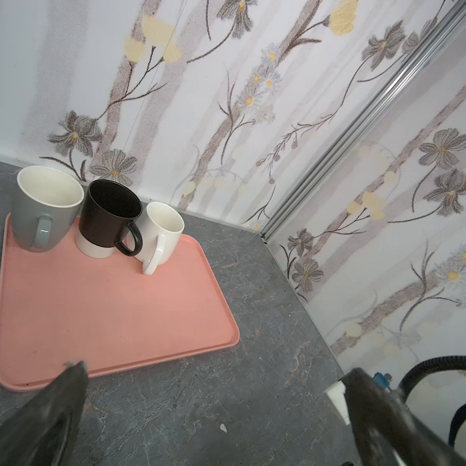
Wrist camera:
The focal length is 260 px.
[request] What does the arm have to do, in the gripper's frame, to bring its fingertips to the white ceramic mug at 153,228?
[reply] Left 105 mm; down 118 mm; forward 356 mm.
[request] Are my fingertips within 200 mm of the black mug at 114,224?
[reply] No.
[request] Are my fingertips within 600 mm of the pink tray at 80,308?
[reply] Yes.
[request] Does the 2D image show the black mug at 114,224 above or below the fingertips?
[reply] Above.
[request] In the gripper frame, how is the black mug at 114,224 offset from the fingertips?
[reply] Left 151 mm; down 84 mm; forward 303 mm.
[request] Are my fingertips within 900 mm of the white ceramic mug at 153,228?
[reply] Yes.
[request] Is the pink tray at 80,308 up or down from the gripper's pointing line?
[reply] Down.
